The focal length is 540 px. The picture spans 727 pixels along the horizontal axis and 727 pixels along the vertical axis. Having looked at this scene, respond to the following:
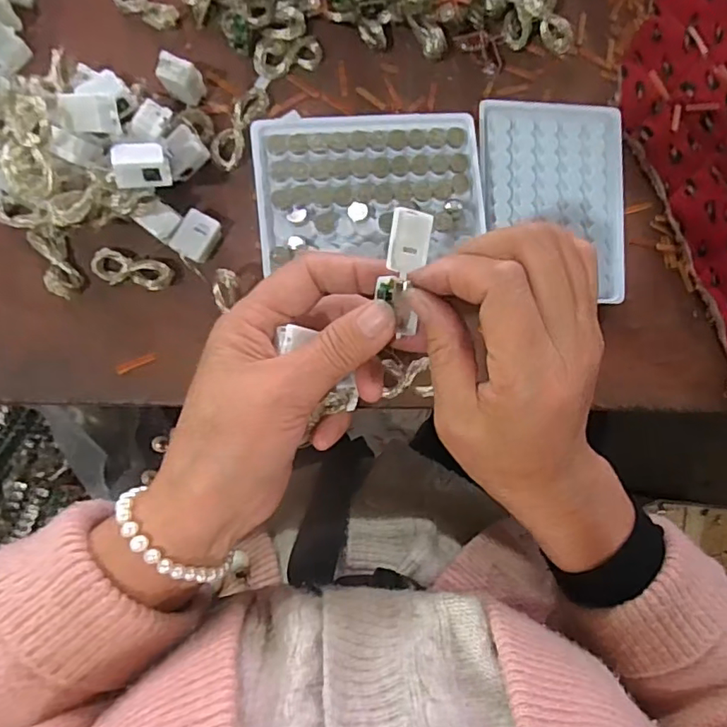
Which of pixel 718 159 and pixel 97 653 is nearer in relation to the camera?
pixel 97 653

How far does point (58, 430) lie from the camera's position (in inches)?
20.10

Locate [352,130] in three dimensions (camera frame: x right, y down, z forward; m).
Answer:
(-0.003, -0.133, 0.330)

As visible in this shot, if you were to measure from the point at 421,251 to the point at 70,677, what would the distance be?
0.778 ft

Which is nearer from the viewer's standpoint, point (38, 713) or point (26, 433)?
point (38, 713)

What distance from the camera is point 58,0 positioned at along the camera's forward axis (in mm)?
385

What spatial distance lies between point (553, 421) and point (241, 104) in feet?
0.922

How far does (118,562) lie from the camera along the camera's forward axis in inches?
9.53

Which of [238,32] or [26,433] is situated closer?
[238,32]

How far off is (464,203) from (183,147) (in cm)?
17.0

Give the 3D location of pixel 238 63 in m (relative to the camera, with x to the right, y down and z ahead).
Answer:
(-0.073, -0.185, 0.367)

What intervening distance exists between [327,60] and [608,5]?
20.0 cm

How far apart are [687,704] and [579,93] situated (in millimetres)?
386

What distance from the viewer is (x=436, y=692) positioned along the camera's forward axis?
0.212 m

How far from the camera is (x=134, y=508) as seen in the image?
24.0 cm

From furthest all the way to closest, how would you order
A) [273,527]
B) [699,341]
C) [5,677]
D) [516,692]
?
[273,527]
[699,341]
[5,677]
[516,692]

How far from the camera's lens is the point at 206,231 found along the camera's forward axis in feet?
1.123

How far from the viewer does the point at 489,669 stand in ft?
0.722

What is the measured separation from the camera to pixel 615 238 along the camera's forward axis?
1.124 feet

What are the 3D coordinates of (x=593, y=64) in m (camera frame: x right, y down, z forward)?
(0.160, -0.202, 0.370)

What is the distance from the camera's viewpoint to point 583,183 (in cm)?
35.2

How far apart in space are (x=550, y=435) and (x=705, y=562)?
15.6cm

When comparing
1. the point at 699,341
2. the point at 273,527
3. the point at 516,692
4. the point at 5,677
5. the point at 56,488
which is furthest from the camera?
the point at 56,488
